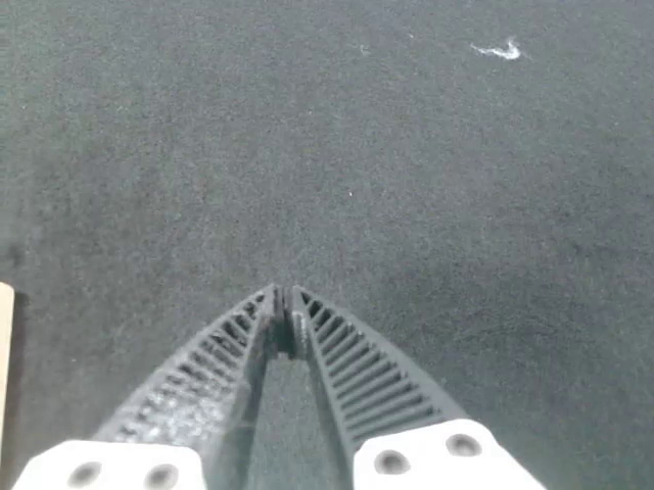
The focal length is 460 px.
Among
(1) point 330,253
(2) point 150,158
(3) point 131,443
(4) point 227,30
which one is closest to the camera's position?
(3) point 131,443

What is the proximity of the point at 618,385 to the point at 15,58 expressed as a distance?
32.4cm

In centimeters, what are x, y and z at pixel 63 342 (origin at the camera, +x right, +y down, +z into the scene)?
(-10.4, 4.2, 18.9)

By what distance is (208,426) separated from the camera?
0.08 m

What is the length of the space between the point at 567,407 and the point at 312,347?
0.12m

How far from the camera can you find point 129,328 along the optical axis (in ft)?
0.62

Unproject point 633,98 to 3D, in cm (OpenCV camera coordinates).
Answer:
(14.6, -6.5, 21.7)

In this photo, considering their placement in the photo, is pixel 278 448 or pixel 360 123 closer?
pixel 278 448

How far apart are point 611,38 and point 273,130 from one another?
0.574ft

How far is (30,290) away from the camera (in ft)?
0.65

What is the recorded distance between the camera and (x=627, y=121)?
0.698 feet

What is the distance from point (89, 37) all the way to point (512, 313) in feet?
0.84

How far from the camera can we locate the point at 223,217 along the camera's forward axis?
20.7 centimetres

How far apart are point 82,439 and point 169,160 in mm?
122

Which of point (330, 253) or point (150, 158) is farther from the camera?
point (150, 158)

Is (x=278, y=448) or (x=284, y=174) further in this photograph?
(x=284, y=174)

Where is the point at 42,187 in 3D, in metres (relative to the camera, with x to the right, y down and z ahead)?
(-0.131, -0.024, 0.219)

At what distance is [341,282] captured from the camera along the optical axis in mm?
191

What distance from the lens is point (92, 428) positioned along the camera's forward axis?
0.17 m

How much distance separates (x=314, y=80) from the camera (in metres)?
0.23

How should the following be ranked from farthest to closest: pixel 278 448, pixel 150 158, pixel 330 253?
pixel 150 158
pixel 330 253
pixel 278 448

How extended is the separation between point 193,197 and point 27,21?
15.8 cm

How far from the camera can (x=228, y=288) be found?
19.4 centimetres
